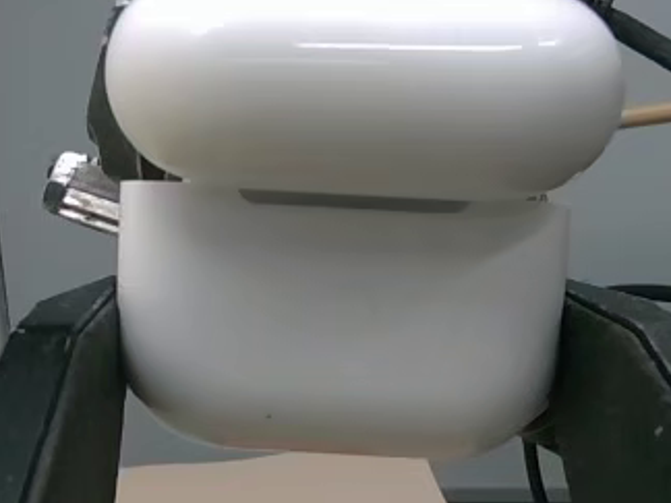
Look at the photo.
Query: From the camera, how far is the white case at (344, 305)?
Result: 3.4 inches
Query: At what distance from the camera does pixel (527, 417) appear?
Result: 3.5 inches
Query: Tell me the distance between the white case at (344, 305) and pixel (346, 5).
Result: 1.2 inches
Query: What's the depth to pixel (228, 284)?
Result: 3.4 inches
